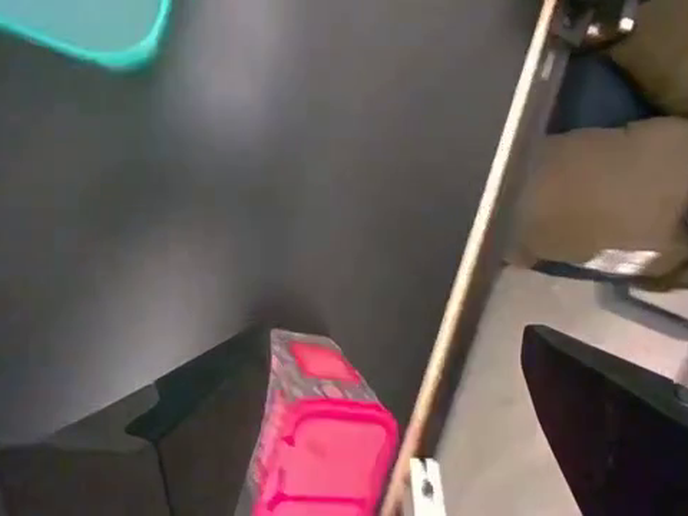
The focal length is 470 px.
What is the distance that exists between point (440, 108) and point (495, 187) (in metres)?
0.057

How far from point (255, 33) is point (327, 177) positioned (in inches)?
2.88

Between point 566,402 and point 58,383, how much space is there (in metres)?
0.223

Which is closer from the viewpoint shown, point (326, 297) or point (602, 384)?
point (602, 384)

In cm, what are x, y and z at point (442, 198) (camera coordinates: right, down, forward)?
(5.5, -3.3, 26.0)

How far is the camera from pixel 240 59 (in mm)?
212

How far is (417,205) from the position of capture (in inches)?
10.09

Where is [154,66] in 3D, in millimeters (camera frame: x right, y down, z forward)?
(-82, -83, 202)

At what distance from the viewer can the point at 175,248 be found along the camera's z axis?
22.2 centimetres

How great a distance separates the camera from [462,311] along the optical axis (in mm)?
280

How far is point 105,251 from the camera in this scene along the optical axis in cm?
21.3

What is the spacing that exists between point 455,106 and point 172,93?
14.3 cm

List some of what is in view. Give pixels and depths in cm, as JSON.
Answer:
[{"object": "box", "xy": [323, 429], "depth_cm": 17.2}]

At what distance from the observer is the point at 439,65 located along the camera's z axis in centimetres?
24.2

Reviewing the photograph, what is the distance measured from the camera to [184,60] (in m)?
0.205

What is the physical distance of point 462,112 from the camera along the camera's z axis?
0.252 meters

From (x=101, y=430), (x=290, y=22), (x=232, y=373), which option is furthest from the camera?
(x=290, y=22)

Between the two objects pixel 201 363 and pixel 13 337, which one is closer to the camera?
pixel 201 363
